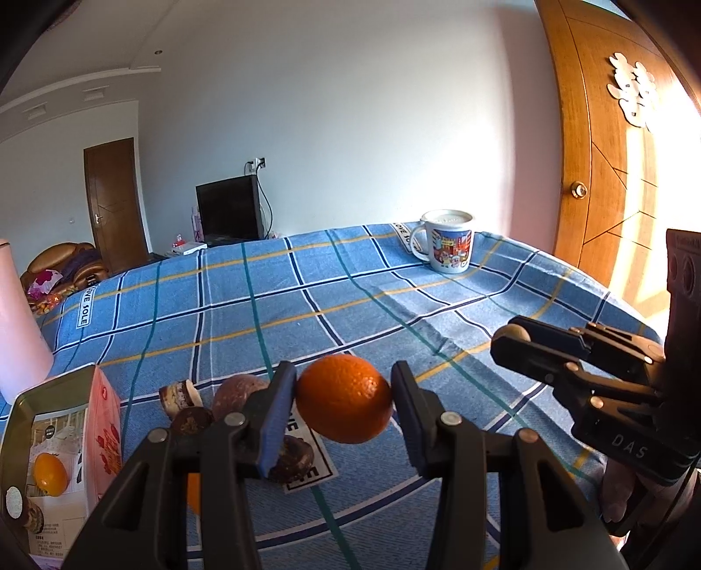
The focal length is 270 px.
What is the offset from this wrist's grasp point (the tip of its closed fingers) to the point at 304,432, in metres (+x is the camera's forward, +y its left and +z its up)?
(0.049, 0.028, -0.063)

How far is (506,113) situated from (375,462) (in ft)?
4.025

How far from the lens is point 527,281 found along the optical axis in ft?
1.164

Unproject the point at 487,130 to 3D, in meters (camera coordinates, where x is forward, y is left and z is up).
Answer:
(0.821, -0.598, 0.701)

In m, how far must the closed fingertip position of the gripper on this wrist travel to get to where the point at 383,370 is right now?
0.117

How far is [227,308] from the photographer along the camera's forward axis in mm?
350

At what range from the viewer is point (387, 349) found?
0.264m

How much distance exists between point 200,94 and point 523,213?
2.591 m

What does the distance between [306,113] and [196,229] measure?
150.1 centimetres

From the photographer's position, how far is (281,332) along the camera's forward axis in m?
0.300

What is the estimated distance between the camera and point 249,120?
4.780 feet

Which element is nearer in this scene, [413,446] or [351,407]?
[413,446]

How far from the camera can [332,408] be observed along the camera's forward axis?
10.1 centimetres

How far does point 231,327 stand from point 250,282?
0.099 meters

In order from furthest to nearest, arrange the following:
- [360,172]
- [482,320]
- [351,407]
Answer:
[360,172] > [482,320] > [351,407]

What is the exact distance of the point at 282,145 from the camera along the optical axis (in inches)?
55.62

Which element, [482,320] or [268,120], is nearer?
[482,320]

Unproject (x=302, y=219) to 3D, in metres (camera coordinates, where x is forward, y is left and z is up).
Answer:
(1.560, 0.242, 0.490)

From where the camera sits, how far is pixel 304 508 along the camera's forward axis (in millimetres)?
125

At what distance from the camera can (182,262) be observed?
1.268 ft

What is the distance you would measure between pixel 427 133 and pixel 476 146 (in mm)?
227

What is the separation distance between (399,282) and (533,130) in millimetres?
987

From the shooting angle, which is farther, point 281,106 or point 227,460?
point 281,106

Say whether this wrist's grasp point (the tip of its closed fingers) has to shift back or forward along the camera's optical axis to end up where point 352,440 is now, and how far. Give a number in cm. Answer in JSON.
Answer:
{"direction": "back", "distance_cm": 2.5}

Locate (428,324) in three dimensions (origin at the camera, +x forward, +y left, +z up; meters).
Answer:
(0.292, -0.097, -0.028)

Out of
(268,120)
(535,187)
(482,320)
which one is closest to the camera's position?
(482,320)

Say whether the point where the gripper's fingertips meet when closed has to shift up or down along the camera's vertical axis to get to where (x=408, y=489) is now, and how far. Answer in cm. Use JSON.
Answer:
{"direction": "down", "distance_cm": 8.4}
